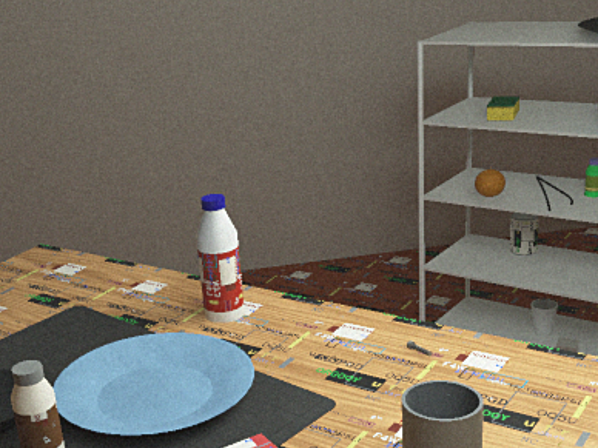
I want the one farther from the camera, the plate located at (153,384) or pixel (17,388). The plate located at (153,384).
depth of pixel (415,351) Around 42.0 inches.
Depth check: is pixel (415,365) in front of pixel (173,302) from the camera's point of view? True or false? True.
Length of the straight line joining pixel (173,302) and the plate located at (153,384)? Around 9.2 inches.
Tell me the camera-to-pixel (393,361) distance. Around 41.2 inches.
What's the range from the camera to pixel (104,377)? Around 40.4 inches.
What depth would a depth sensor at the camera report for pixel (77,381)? Around 39.6 inches.
